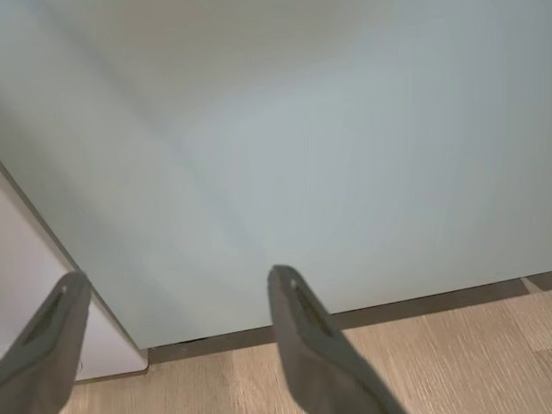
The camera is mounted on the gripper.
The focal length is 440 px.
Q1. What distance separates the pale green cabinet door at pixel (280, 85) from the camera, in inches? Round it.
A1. Close to 9 in.

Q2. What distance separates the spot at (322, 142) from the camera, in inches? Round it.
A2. Close to 10 in.

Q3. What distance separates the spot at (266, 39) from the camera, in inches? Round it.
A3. Close to 8 in.

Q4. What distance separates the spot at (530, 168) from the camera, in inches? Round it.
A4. Close to 13 in.

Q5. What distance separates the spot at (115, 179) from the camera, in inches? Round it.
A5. Close to 10 in.

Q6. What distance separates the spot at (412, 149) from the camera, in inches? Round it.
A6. Close to 11 in.

